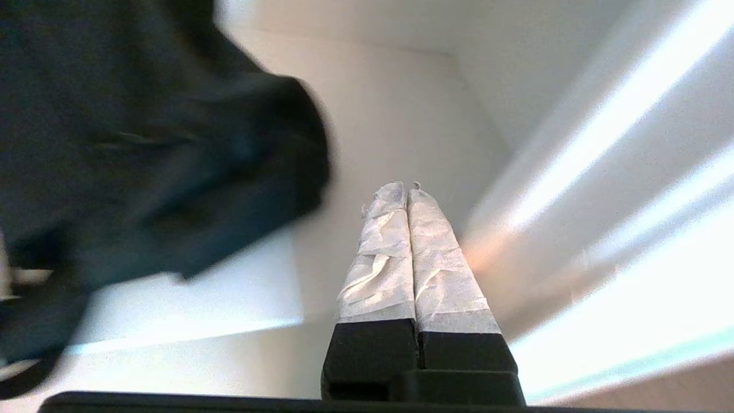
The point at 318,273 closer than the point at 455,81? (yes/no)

Yes.

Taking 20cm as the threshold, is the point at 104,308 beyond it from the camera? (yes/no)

Yes.

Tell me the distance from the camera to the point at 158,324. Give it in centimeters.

About 32cm.

